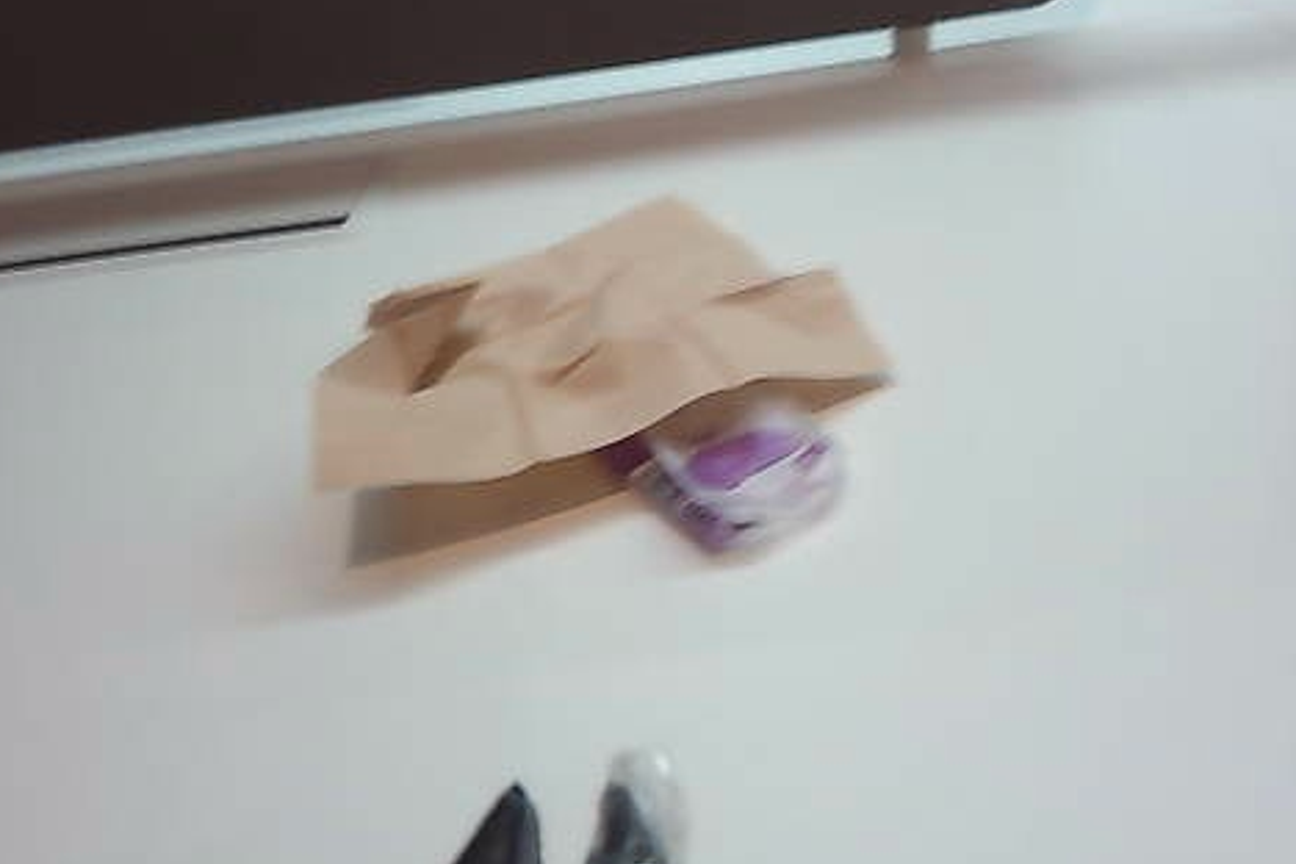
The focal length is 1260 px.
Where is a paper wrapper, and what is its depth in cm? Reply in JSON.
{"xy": [522, 364], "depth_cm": 45.1}
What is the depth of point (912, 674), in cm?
33.2
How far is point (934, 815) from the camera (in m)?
0.294
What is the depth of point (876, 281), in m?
0.523
